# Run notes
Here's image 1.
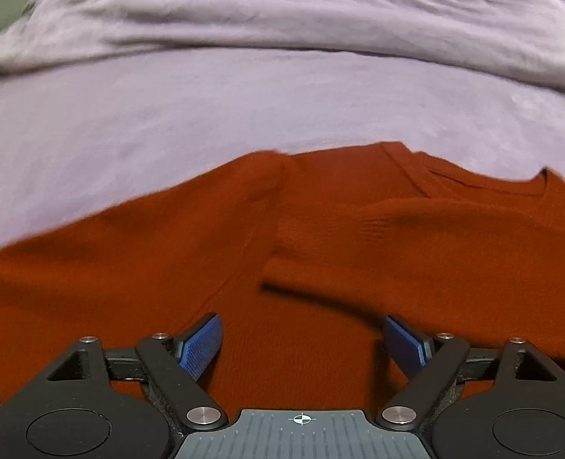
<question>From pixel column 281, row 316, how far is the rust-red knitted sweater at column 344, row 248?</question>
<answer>5.9 centimetres</answer>
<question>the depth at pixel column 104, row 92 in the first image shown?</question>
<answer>40.1 centimetres</answer>
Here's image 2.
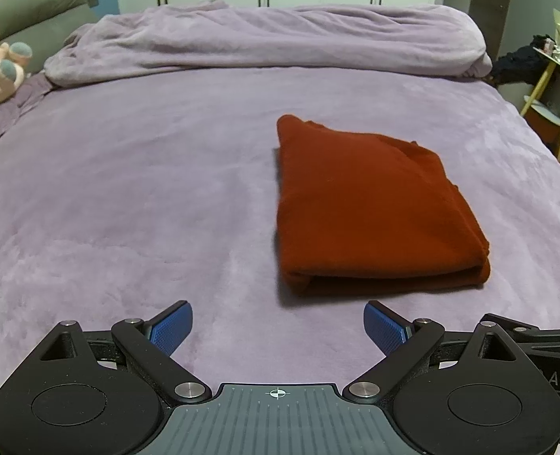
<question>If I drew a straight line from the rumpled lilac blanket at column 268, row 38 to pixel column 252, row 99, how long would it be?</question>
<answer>30.1 centimetres</answer>
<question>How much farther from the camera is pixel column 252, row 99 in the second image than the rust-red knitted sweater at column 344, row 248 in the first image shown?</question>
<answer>35.0 centimetres</answer>
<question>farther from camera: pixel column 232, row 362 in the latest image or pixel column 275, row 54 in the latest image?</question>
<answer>pixel column 275, row 54 in the latest image</answer>
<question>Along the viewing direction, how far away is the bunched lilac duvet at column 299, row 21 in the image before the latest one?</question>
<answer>46.4 centimetres</answer>
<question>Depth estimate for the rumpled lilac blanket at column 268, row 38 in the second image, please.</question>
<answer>69.5 centimetres</answer>
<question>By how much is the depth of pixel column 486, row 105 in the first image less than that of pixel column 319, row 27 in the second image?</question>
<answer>39.1 centimetres</answer>
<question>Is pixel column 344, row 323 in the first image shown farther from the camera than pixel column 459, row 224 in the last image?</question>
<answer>no</answer>
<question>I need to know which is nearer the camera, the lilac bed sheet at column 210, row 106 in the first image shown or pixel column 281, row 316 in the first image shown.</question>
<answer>pixel column 281, row 316 in the first image shown</answer>
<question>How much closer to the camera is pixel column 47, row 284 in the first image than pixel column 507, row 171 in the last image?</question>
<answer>22.5 centimetres</answer>
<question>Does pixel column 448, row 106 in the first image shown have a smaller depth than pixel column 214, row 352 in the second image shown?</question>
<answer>no</answer>
